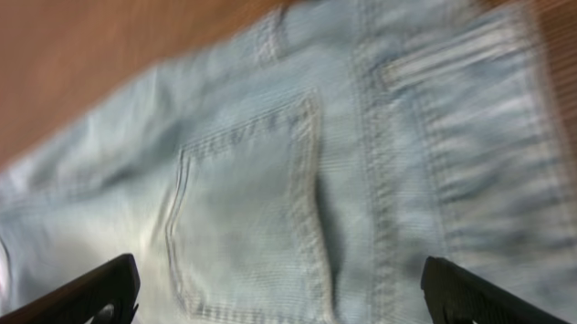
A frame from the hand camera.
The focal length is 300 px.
Question: Give me the depth of point [194, 34]. No need to be exact.
Answer: approx. 0.24 m

Question: How far away does point [538, 195] sit from the point where this was shot? No need to be exact.
Answer: approx. 0.14 m

Question: farther from camera: point [532, 291] or point [194, 102]?
Answer: point [194, 102]

Question: Measure how far point [194, 34] and point [194, 102] are from each other. No need to be exact.
Answer: approx. 0.05 m

Question: Tell me whether point [240, 42] is closer to the camera than point [501, 162].
Answer: nope

Question: Estimate, in the real 3D scene, the distance from point [195, 209] to point [240, 42]. No need to be exact.
Answer: approx. 0.13 m

Question: How far does point [538, 195] sit from point [532, 291]? No need to be exact.
Answer: approx. 0.05 m

Question: Depth to point [195, 209], please. No need to be exact.
Answer: approx. 0.24 m

